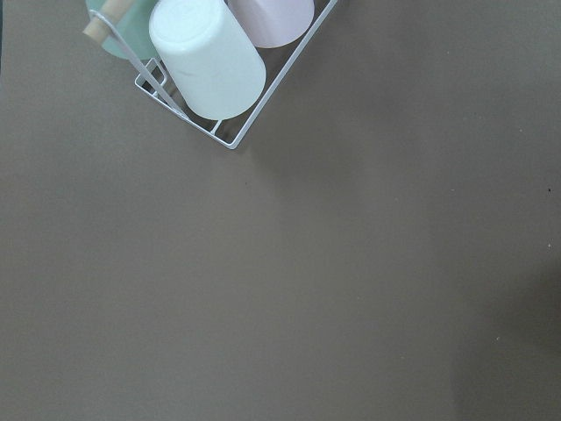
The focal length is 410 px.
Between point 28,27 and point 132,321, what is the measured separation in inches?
14.34

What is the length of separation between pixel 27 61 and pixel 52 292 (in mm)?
267

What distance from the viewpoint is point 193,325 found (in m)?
0.409

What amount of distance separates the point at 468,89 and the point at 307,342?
0.303m

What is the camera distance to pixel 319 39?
0.440m

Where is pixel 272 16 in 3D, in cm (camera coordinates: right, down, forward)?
(-0.7, -15.6, 32.3)

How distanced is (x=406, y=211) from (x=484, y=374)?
0.167 meters

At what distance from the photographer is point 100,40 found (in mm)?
272

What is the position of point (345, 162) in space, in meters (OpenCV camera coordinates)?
(0.066, -0.052, 0.418)

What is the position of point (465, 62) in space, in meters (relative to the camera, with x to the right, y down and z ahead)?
(0.191, -0.156, 0.421)

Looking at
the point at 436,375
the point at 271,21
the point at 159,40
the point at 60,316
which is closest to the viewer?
the point at 159,40

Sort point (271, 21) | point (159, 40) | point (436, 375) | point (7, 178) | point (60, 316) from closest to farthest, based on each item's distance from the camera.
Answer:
point (159, 40), point (271, 21), point (436, 375), point (60, 316), point (7, 178)

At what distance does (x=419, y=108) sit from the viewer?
0.419 metres

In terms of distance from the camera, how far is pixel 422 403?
1.243ft

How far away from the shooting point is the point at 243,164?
428 mm

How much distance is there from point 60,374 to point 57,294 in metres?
0.081

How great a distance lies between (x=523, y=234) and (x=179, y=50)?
0.350 metres

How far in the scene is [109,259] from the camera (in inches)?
16.82

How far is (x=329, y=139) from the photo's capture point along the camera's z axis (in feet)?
1.388

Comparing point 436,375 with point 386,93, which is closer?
point 436,375

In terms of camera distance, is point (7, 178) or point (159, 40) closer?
point (159, 40)

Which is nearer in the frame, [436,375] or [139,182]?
[436,375]

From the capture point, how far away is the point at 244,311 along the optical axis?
40.6 centimetres
